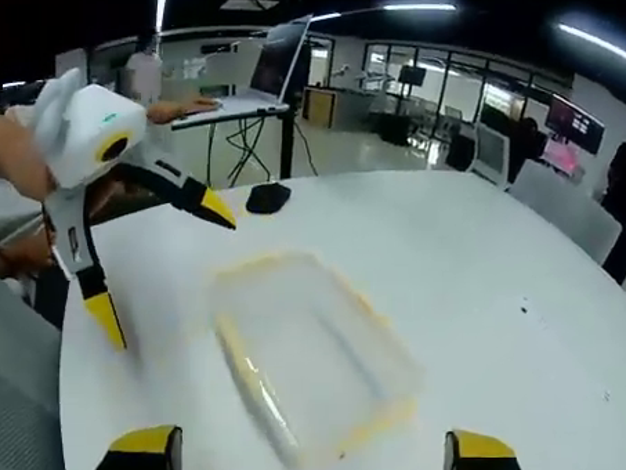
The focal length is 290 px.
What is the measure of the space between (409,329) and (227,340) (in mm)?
200

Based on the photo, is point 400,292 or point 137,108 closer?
point 137,108

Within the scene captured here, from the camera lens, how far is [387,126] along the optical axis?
4.395 m

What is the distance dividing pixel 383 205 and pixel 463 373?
377 millimetres

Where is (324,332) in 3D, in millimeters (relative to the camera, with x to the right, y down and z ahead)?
(12, 101, 289)

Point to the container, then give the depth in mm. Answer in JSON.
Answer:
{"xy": [307, 353], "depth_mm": 264}

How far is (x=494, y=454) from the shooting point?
0.065 m

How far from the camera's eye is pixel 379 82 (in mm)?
4637

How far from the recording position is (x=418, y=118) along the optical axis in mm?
4474

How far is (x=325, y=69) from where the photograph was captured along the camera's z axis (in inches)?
191.24

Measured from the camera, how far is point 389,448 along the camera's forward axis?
18.5 centimetres

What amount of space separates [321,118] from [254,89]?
396.8 cm

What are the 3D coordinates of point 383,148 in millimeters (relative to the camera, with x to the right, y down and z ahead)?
(980, -1249, 3925)

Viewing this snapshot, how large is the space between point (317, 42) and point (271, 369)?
5950mm

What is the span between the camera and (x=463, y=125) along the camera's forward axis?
4.024m

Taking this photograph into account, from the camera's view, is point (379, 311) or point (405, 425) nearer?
point (405, 425)

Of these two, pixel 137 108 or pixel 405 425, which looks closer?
pixel 137 108

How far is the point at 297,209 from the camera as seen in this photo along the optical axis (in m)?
0.515
